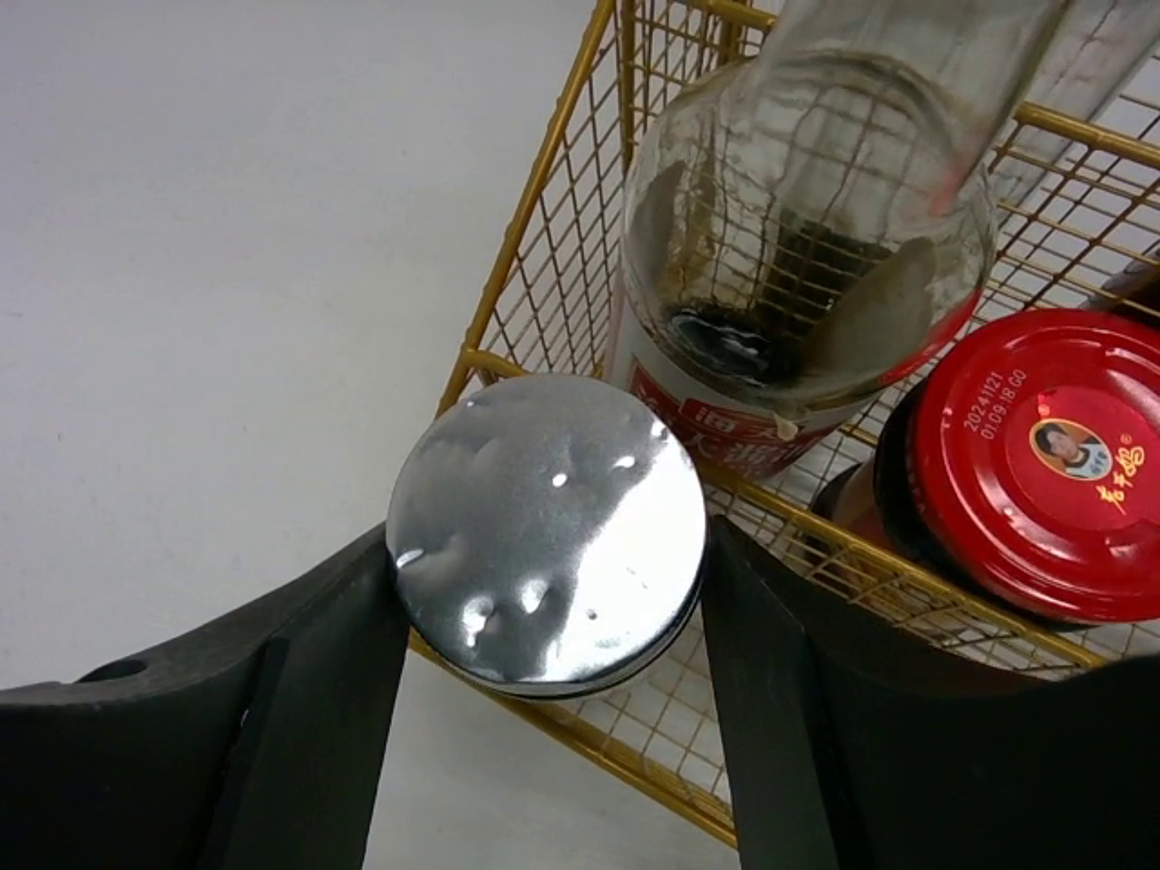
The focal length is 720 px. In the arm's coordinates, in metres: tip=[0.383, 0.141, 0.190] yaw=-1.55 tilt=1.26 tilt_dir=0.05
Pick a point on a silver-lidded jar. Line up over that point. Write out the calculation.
Silver-lidded jar: at (546, 521)
Spot straight below the gripper: (558, 532)
Offset right in the picture ≈ 0.002 m
Offset up in the picture ≈ -0.006 m
Picture right, in the arm's axes = (cos(yaw), sin(yaw)) = (cos(-1.55), sin(-1.55)) = (0.021, -1.000)
Picture up, in the arm's axes = (-sin(yaw), cos(yaw)) = (1.000, 0.021)
Move = offset right × picture right + offset up × picture up = 0.002 × (0.021, -1.000) + (-0.006) × (1.000, 0.021) = (-0.006, -0.002) m
Goal = tip + move = (0.383, 0.141) + (-0.006, -0.002) = (0.377, 0.139) m
Length of the move = √((-0.006)² + (-0.002)²) = 0.006 m
Lined up before moving (within 0.02 m)? 0.006 < 0.02, so yes
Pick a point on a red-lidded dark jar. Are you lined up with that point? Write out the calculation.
Red-lidded dark jar: at (1012, 472)
Spot straight below the gripper: (558, 532)
Offset right in the picture ≈ 0.092 m
Offset up in the picture ≈ 0.008 m
Picture right, in the arm's axes = (cos(yaw), sin(yaw)) = (cos(-1.55), sin(-1.55)) = (0.021, -1.000)
Picture up, in the arm's axes = (-sin(yaw), cos(yaw)) = (1.000, 0.021)
Move = offset right × picture right + offset up × picture up = 0.092 × (0.021, -1.000) + 0.008 × (1.000, 0.021) = (0.010, -0.092) m
Goal = tip + move = (0.383, 0.141) + (0.010, -0.092) = (0.393, 0.049) m
Length of the move = √(0.010² + (-0.092)²) = 0.093 m
Lined up (within 0.02 m)? 0.093 ≥ 0.02, so no
